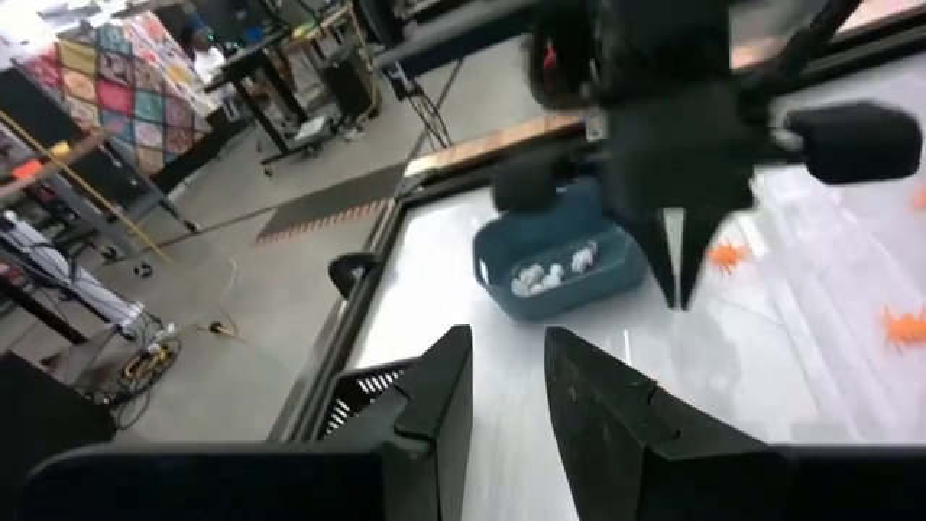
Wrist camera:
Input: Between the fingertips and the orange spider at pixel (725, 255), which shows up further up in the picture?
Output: The orange spider at pixel (725, 255).
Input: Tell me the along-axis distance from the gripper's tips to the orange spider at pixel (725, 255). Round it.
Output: Roughly 0.28 m.
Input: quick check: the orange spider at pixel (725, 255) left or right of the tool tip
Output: Right.
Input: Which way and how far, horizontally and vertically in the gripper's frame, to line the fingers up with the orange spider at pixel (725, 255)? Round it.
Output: Right: 0.21 m / down: 0.07 m.
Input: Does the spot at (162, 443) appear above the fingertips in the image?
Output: No.
